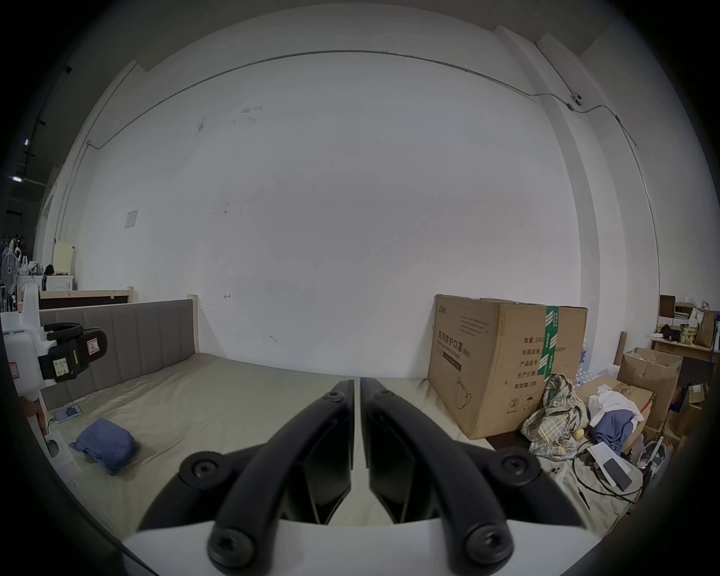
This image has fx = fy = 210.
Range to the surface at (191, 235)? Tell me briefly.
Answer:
Close to 116.3 cm.
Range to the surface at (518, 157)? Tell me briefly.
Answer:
Close to 112.7 cm.
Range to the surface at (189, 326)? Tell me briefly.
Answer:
Close to 106.5 cm.
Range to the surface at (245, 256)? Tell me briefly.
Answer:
Close to 116.3 cm.
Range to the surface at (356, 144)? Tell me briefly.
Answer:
Close to 114.9 cm.
